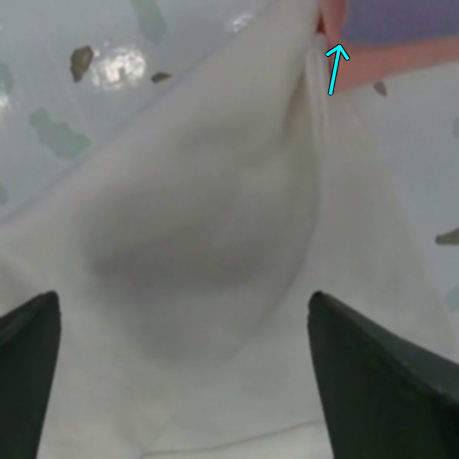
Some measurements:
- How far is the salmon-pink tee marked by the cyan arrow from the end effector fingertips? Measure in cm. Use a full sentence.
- Measured from the fingertips, the salmon-pink tee marked by the cyan arrow is 7.9 centimeters away.
